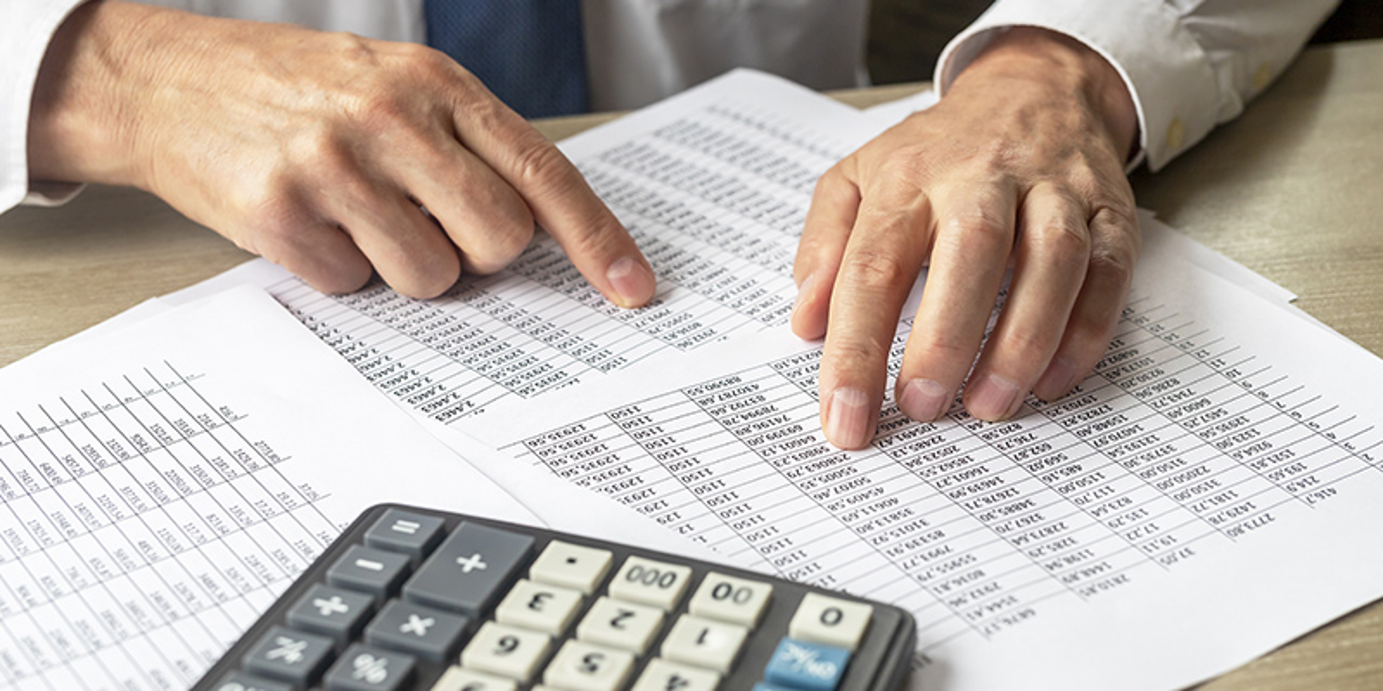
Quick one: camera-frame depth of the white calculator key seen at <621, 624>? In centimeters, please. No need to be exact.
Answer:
25 cm
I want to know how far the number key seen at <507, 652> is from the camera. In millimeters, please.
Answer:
245 mm
